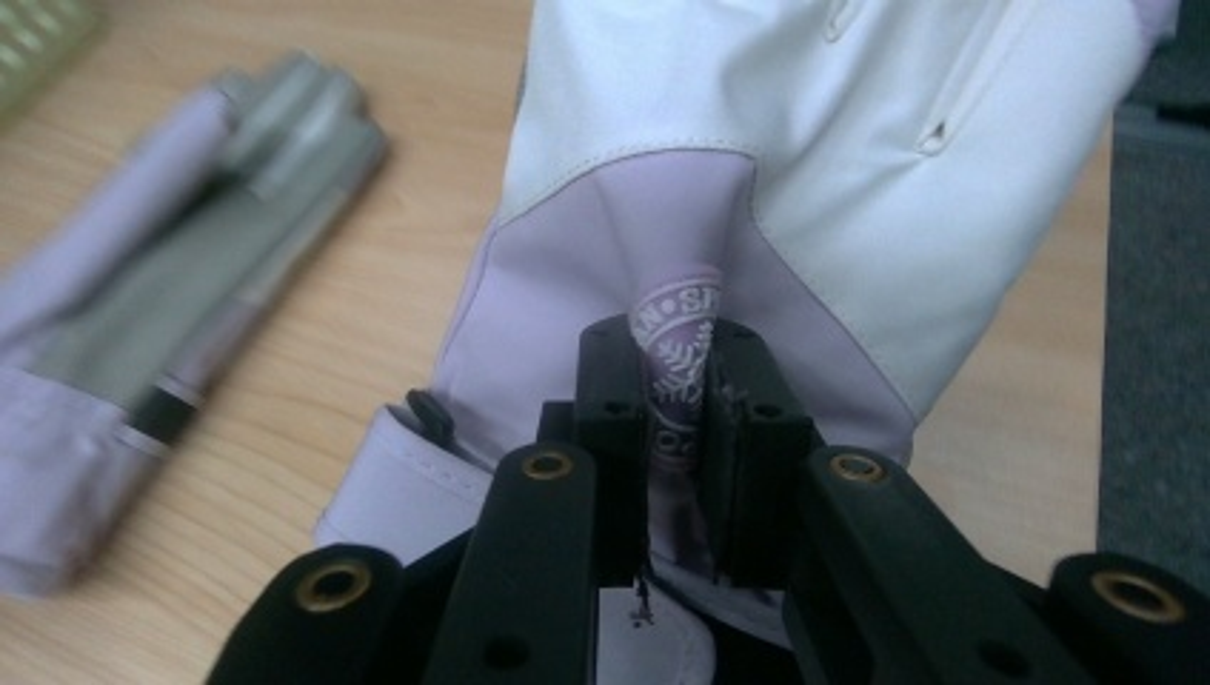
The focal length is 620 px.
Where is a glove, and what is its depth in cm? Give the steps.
Pixel: (135, 298)
Opposite edges: (48, 242), (217, 363)
Size in pixels = √((217 - 48)² + (363 - 242)²) = 208 px
Actual size ≈ 7.6 cm
Depth = focal length × actual size / size in pixels = 620 × 7.6 / 208 = 22.7 cm
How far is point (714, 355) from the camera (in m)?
0.09
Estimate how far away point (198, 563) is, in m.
0.21
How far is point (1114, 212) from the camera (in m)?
0.93
